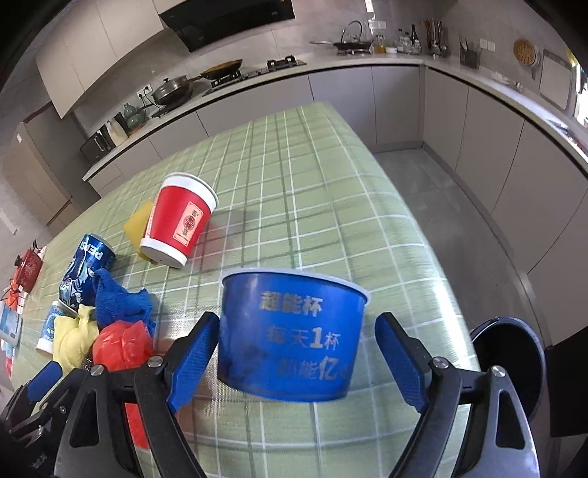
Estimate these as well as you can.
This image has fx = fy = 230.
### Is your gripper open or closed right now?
Your gripper is open.

### What depth would a depth sensor at the camera report for the point at 236,228?
~9.1 inches

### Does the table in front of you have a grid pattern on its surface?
Yes, the table's surface has a grid pattern.

### Which is nearer to the camera, would you say: the upright blue paper cup located at 291,332 or the point at 130,113?
The upright blue paper cup located at 291,332

### 9 inches — is the point at 236,400 closer than that to the camera? (Y/N)
Y

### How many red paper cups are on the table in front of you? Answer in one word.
One

